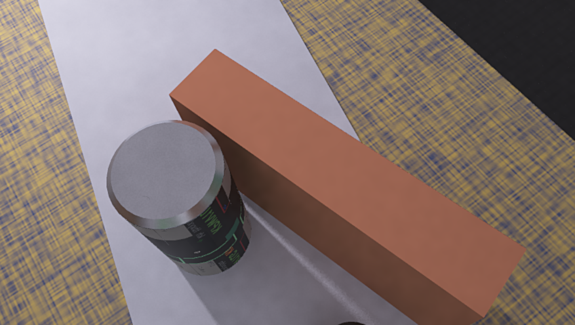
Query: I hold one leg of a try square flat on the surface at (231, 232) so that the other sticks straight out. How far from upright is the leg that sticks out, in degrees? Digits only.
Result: 90
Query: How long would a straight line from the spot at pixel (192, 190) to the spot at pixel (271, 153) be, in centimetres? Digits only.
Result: 5.1
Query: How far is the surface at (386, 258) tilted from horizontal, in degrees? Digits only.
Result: 90
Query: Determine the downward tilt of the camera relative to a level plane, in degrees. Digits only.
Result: 65
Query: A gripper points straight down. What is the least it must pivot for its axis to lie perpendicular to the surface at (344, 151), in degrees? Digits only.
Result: 0
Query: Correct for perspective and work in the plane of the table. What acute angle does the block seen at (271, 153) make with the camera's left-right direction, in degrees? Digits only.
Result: 39
